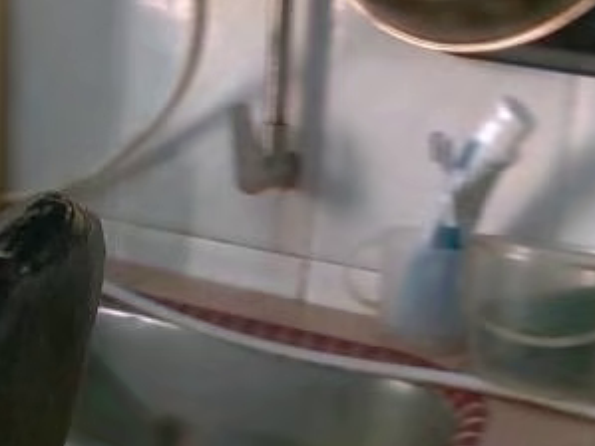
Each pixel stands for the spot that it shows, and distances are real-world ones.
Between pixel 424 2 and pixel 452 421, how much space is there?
0.279 m

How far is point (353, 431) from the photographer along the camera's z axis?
0.586m

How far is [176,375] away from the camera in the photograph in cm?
64.2

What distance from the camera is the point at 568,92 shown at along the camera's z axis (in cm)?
58.2

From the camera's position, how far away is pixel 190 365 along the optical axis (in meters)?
0.635

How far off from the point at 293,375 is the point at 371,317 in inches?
3.69

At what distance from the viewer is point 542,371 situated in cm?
50.2

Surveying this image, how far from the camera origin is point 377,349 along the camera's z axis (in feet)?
1.943

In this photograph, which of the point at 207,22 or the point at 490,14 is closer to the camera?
the point at 490,14

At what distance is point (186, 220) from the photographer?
722 mm

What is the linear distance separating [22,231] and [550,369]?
0.465 m

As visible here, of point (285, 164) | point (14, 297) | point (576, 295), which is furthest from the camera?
point (285, 164)

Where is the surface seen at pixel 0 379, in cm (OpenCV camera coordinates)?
(-2.6, 1.3, 6.9)

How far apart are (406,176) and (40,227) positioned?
0.564 m

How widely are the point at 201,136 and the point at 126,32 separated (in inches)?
4.68

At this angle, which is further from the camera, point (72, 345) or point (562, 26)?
point (562, 26)

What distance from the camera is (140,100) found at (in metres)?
0.719

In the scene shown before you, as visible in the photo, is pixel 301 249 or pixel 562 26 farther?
pixel 301 249

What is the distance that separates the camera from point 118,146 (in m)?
0.736

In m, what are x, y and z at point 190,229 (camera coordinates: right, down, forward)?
(-0.097, 0.005, 0.722)

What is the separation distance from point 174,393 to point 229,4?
0.325 meters

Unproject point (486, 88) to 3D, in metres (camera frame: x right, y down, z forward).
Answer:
(0.143, -0.102, 0.603)

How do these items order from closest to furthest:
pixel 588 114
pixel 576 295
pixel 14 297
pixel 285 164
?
1. pixel 14 297
2. pixel 576 295
3. pixel 588 114
4. pixel 285 164
